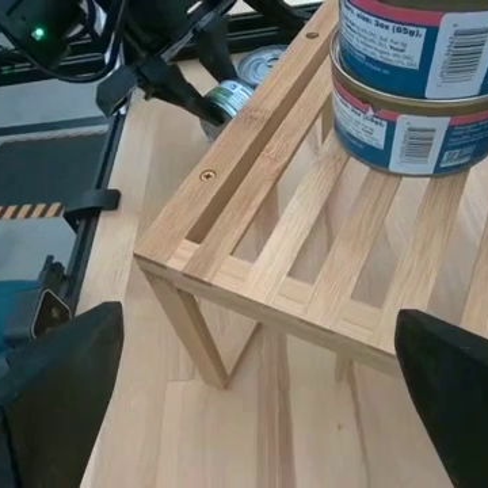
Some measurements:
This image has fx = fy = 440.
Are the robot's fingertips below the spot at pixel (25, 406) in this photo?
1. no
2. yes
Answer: 1
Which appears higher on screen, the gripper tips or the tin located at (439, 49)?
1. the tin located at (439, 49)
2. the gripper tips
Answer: 1
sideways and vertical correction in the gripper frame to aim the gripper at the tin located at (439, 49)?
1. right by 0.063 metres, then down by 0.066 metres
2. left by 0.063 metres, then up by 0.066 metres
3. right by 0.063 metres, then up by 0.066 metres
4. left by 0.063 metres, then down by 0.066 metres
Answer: 3
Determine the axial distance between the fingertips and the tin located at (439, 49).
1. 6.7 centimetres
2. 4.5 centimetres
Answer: 1
